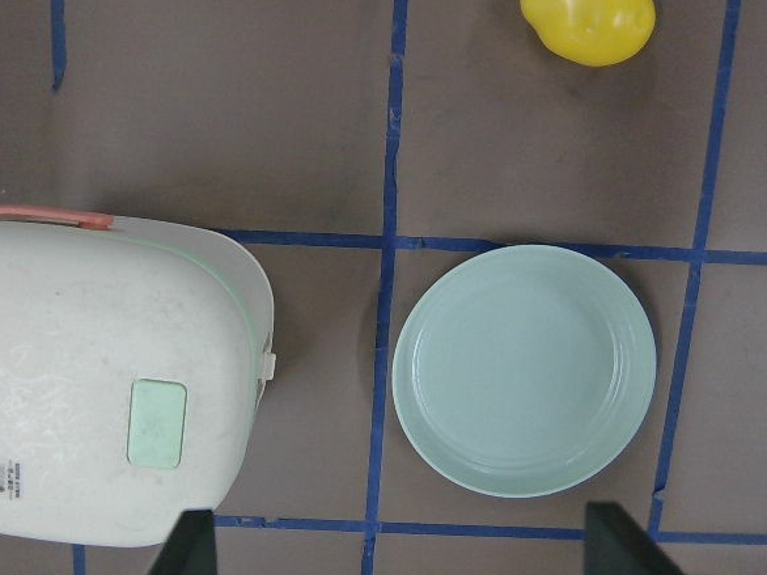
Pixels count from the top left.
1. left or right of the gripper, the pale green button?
left
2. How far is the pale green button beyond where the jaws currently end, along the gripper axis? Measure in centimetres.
14
